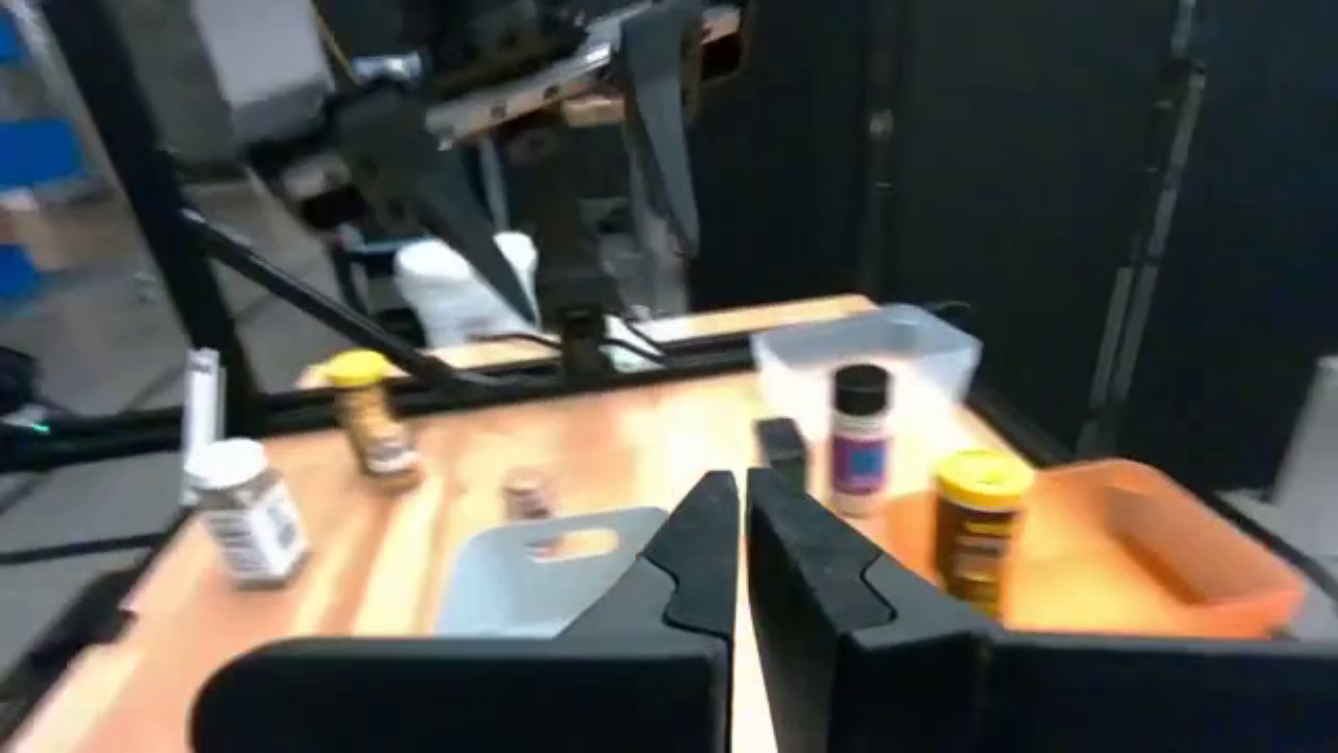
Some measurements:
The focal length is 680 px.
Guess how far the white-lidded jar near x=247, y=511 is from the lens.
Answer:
Approx. 47.3 cm
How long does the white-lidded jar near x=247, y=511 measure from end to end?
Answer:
Approx. 11.5 cm
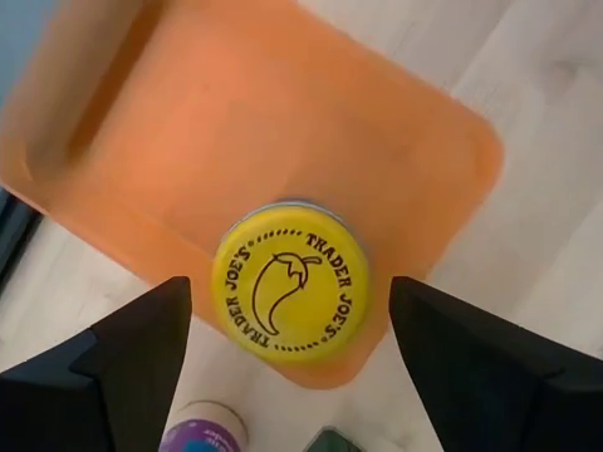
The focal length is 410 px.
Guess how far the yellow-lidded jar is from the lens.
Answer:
Approx. 11.8 cm
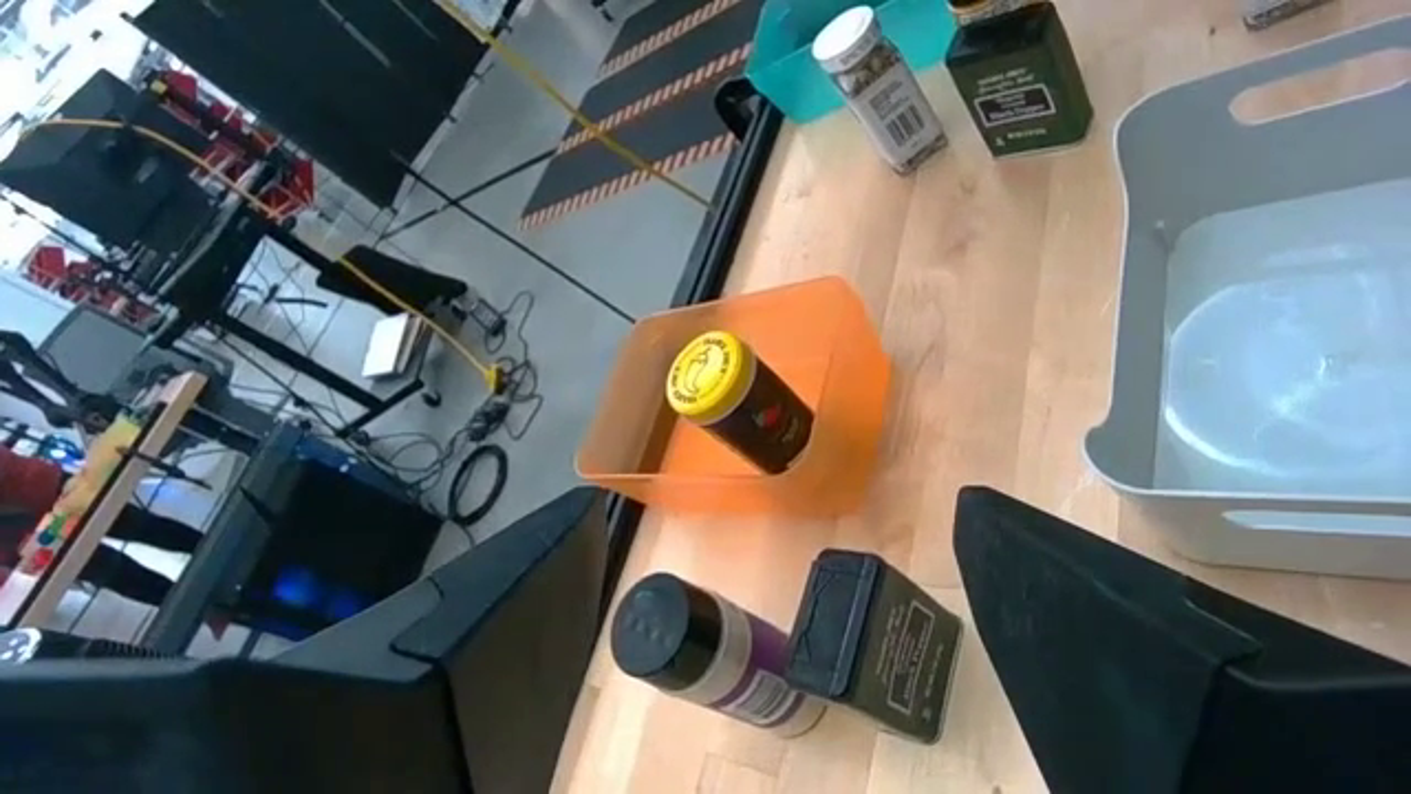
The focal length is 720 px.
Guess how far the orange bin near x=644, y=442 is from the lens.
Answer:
Approx. 50.4 cm
